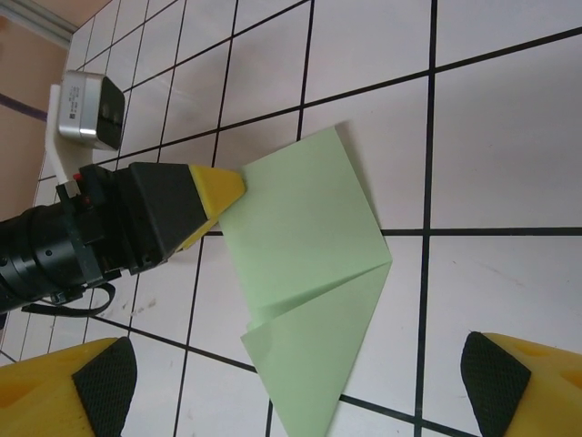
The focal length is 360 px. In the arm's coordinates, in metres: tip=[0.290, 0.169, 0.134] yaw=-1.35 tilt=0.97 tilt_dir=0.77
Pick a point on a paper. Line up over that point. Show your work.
Paper: at (306, 243)
Where the gripper would land: (444, 344)
Offset right in the image ≈ -0.080 m
Offset up in the image ≈ 0.067 m
Image right, in the arm's axes = (cos(yaw), sin(yaw)) = (cos(-1.35), sin(-1.35)) = (0.219, -0.976)
Image up, in the arm's axes = (-sin(yaw), cos(yaw)) = (0.976, 0.219)
Move = offset right · image right + offset up · image up = -0.080 · (0.219, -0.976) + 0.067 · (0.976, 0.219) = (0.048, 0.093) m
New position = tip + move = (0.290, 0.169) + (0.048, 0.093) = (0.338, 0.262) m
Length of the move = √(0.048² + 0.093²) = 0.105 m
Lined up to begin with (within 0.02 m)? 0.105 ≥ 0.02, so no
